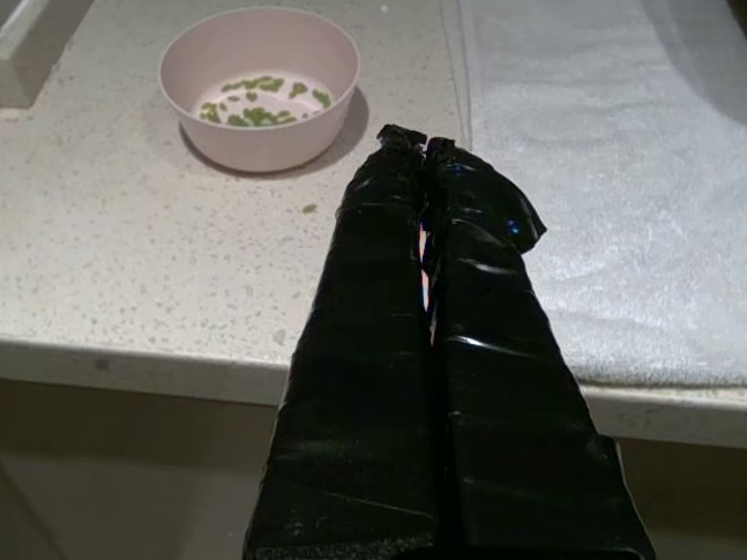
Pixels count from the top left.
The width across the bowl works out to 4.6 in.
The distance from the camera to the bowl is 19.9 in.
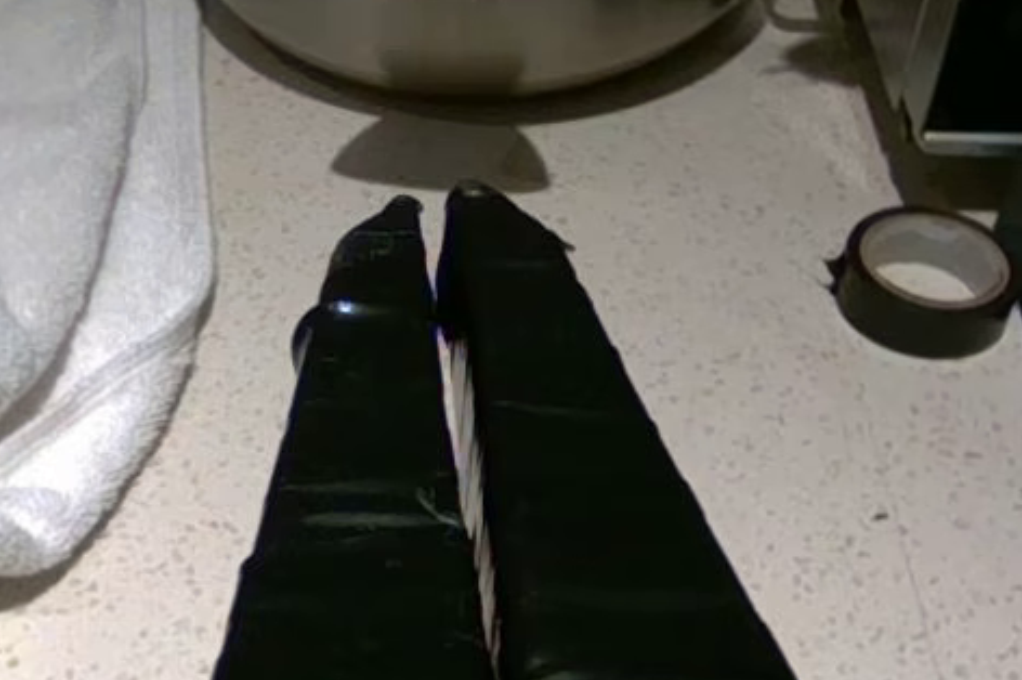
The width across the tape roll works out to 2.1 in.
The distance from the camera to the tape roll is 17.5 in.
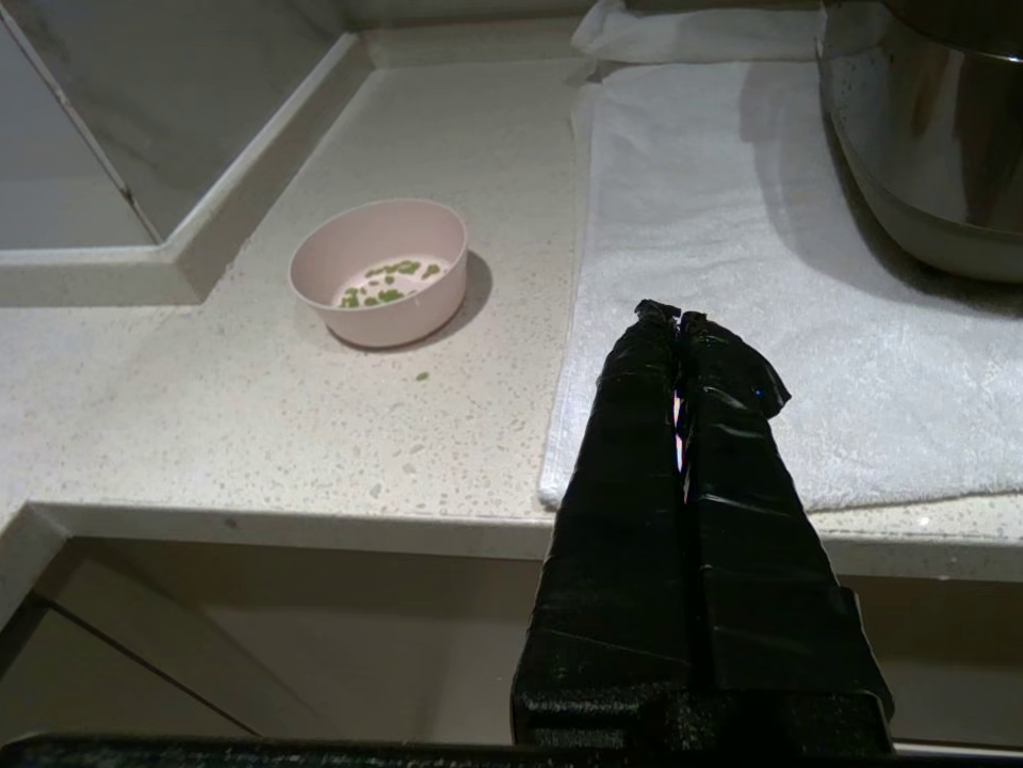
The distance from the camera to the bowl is 20.5 in.
